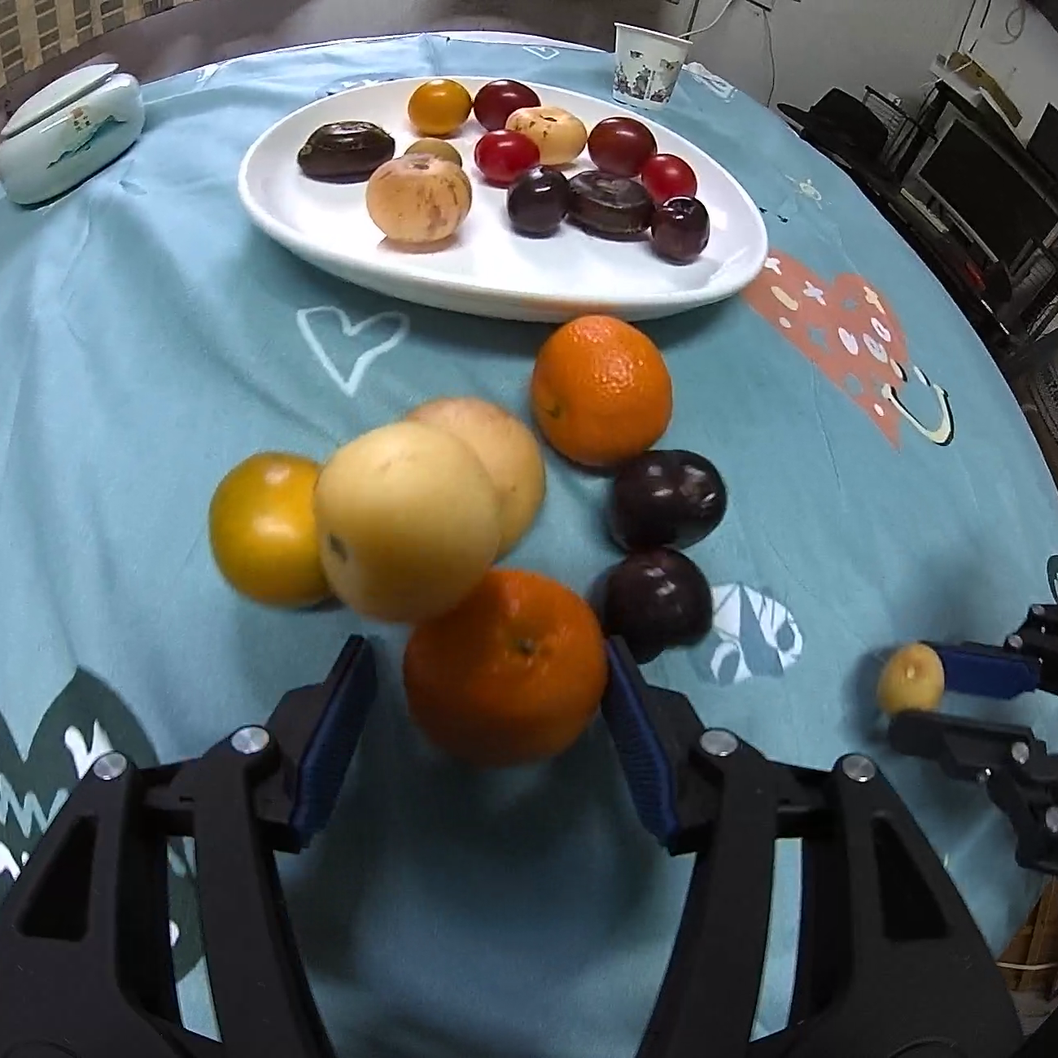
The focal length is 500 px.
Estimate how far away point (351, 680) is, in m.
0.099
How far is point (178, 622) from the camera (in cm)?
11.8
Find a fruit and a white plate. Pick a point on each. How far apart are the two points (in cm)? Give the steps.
Fruit: pixel (504, 681), depth ~ 9.4 cm
White plate: pixel (482, 247), depth ~ 18.5 cm
Offset across the image ~ 14.3 cm
Depth offset = 18.5 - 9.4 = 9.1 cm
Distance = sqrt(offset across the image**2 + depth offset**2) = sqrt(14.3**2 + 9.1**2) = 16.9 cm
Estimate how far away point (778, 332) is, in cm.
19.7
